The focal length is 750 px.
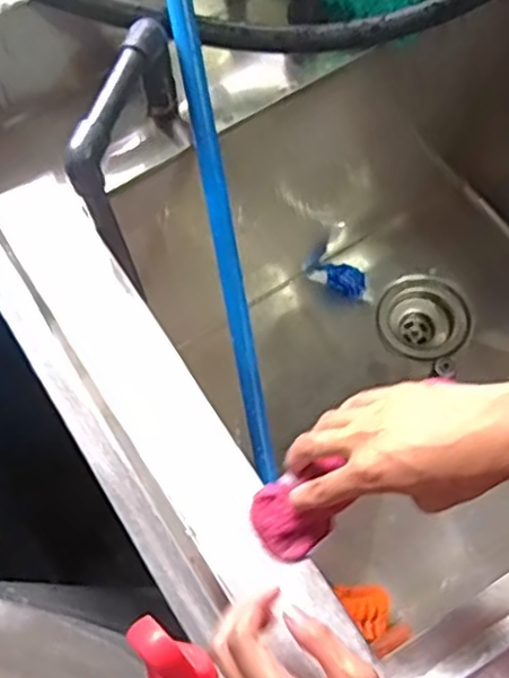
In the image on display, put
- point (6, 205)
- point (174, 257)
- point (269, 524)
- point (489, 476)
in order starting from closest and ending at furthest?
point (489, 476)
point (269, 524)
point (6, 205)
point (174, 257)

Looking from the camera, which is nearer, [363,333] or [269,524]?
[269,524]

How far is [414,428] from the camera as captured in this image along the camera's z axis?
44.3 cm

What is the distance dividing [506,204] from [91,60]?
59.4 centimetres

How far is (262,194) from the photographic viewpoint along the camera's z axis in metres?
1.133

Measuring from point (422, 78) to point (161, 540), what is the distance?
0.669 meters

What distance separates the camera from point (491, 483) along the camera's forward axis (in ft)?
1.389

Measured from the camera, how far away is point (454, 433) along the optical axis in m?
0.427

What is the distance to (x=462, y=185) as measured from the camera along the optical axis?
40.06 inches

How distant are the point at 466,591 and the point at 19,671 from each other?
1.797 feet

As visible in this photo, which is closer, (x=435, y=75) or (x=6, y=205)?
(x=6, y=205)

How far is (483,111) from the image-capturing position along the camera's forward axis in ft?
3.012

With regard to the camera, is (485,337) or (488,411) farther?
(485,337)

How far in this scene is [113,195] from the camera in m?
0.650

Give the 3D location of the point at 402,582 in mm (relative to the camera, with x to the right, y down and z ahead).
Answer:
(166, 276, 835)

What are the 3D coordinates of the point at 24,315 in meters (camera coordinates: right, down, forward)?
(-0.182, -0.018, 0.581)

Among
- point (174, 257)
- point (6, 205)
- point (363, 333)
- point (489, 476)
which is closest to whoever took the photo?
point (489, 476)

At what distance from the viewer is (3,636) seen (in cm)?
46.7

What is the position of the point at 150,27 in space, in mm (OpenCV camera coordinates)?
(-81, -238, 583)

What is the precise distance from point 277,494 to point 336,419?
0.074m

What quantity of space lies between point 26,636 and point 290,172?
810mm

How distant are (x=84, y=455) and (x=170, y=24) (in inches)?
13.57

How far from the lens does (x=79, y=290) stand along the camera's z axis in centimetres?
59.5
